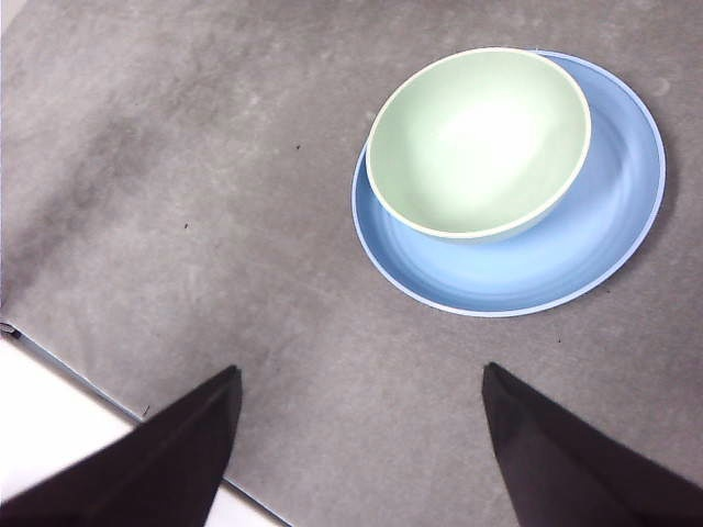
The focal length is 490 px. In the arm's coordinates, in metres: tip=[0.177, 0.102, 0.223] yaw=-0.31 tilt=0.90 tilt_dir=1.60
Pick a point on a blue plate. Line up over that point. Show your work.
Blue plate: at (533, 271)
Spot straight below the gripper: (491, 456)
Gap right in the image ≈ 0.041 m
Gap up in the image ≈ 0.110 m
Image right, in the arm's axes = (cos(yaw), sin(yaw)) = (cos(-0.31), sin(-0.31)) = (0.952, -0.305)
Image up, in the arm's axes = (-sin(yaw), cos(yaw)) = (0.305, 0.952)
Move = gap right × image right + gap up × image up = 0.041 × (0.952, -0.305) + 0.110 × (0.305, 0.952) = (0.073, 0.092) m
Goal = tip + move = (0.177, 0.102) + (0.073, 0.092) = (0.250, 0.194) m
Length of the move = √(0.073² + 0.092²) = 0.117 m
Lined up to begin with (within 0.02 m)? 0.117 ≥ 0.02, so no
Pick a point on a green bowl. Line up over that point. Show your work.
Green bowl: at (479, 142)
Spot straight below the gripper: (491, 456)
Gap right in the image ≈ 0.018 m (measured parallel to the ground, though from here the point appears left of the landing spot)
Gap up in the image ≈ 0.220 m
Image right, in the arm's axes = (cos(yaw), sin(yaw)) = (cos(-0.31), sin(-0.31)) = (0.952, -0.305)
Image up, in the arm's axes = (-sin(yaw), cos(yaw)) = (0.305, 0.952)
Move = gap right × image right + gap up × image up = 0.018 × (0.952, -0.305) + 0.220 × (0.305, 0.952) = (0.084, 0.204) m
Goal = tip + move = (0.177, 0.102) + (0.084, 0.204) = (0.261, 0.306) m
Length of the move = √(0.084² + 0.204²) = 0.221 m
Lined up to begin with (within 0.02 m)? 0.221 ≥ 0.02, so no
